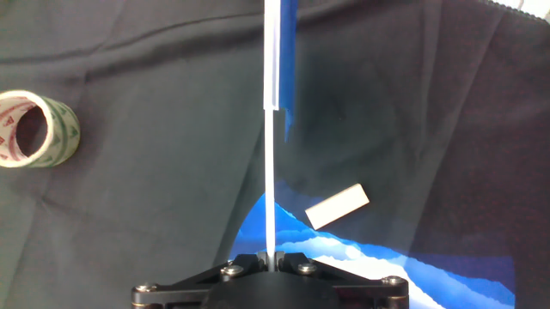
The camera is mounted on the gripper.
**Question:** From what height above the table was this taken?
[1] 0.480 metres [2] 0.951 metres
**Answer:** 1

